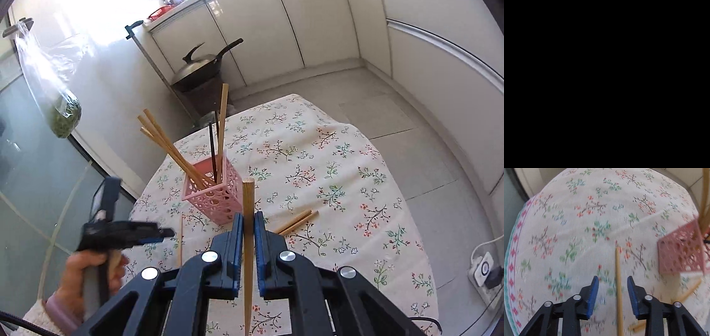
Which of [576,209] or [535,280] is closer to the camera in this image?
[535,280]

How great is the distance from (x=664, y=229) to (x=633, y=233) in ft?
0.265

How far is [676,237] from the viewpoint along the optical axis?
128mm

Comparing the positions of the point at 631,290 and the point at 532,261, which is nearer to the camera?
the point at 631,290

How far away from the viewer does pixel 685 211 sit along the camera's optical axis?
0.214m

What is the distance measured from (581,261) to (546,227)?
9.2 cm

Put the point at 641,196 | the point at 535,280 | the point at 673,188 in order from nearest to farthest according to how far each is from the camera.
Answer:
the point at 535,280
the point at 641,196
the point at 673,188

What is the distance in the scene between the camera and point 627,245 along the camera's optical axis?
16.5 centimetres

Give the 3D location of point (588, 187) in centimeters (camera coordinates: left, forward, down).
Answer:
(4.3, 17.8, -13.7)

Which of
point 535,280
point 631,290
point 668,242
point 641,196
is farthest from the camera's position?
point 641,196

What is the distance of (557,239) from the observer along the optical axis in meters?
0.148

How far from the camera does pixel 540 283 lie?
0.127 meters

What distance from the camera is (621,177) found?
198mm

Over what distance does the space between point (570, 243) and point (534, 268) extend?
0.251ft

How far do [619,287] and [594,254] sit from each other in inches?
2.54

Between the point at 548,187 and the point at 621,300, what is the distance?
0.932 ft

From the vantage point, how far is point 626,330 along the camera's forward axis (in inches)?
5.13

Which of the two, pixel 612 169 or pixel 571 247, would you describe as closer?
pixel 571 247

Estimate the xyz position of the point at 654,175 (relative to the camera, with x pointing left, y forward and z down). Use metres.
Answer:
(-0.155, 0.228, -0.260)

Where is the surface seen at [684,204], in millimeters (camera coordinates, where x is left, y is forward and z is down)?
(-257, 227, -163)

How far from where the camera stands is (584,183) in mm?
179

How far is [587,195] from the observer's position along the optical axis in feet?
0.573

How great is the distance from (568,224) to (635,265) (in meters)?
0.135
